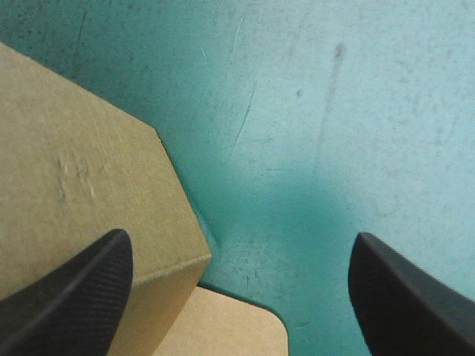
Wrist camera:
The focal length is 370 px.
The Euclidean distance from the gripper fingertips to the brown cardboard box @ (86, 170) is 7.3 cm.
